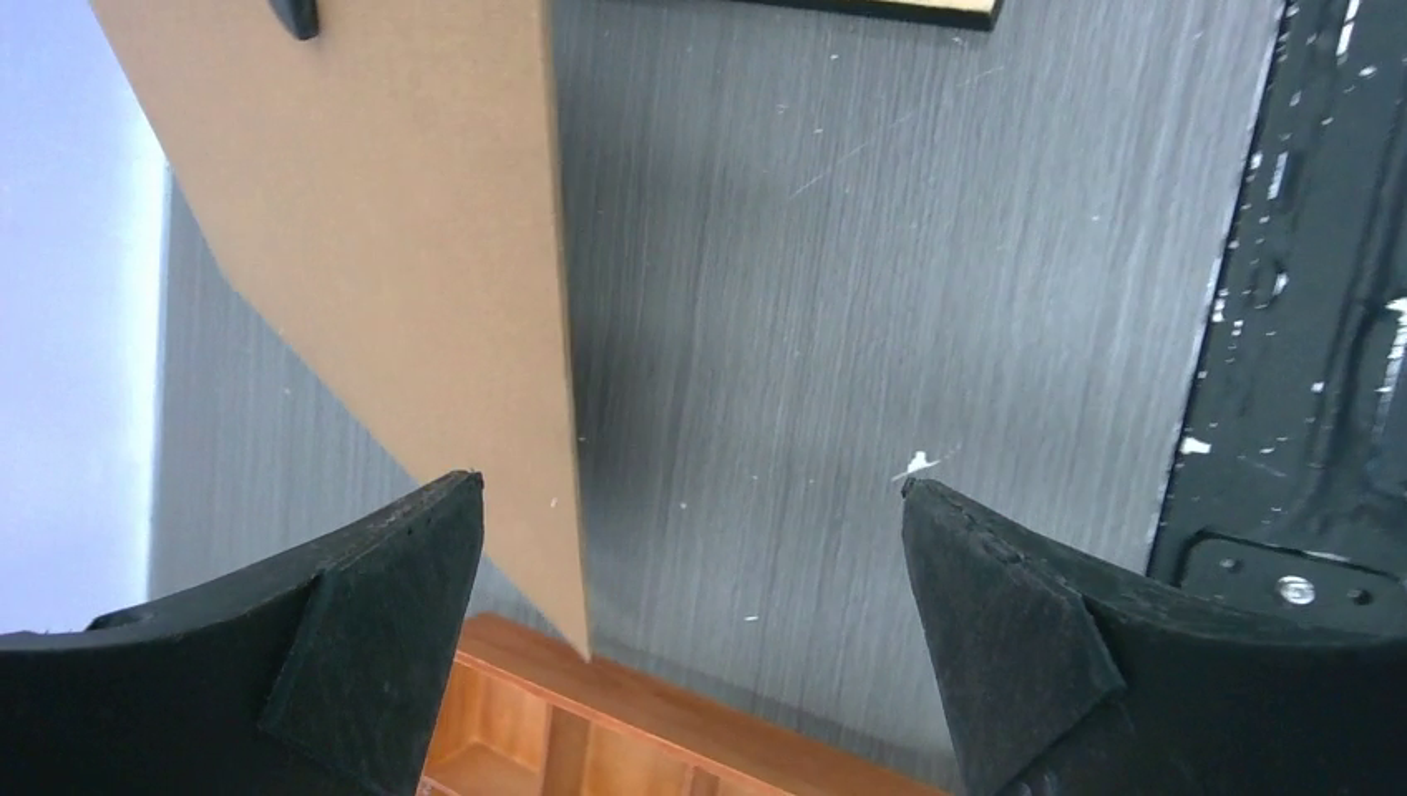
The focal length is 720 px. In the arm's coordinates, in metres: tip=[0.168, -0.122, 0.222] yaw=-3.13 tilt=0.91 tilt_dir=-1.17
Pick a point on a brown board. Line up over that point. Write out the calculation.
Brown board: at (359, 141)
Going straight down, the gripper lands at: (891, 419)
Error right in the image ~ -0.129 m
Error up in the image ~ 0.096 m
Image right, in the arm's axes = (cos(yaw), sin(yaw)) = (cos(-3.13), sin(-3.13)) = (-1.000, -0.012)
Image up, in the arm's axes = (-sin(yaw), cos(yaw)) = (0.012, -1.000)
Move = error right * image right + error up * image up = -0.129 * (-1.000, -0.012) + 0.096 * (0.012, -1.000) = (0.130, -0.094) m
New position = tip + move = (0.168, -0.122) + (0.130, -0.094) = (0.298, -0.216) m
Distance to move = sqrt(0.130**2 + (-0.094)**2) = 0.160 m
Lined up before moving (within 0.02 m)? 0.160 >= 0.02, so no
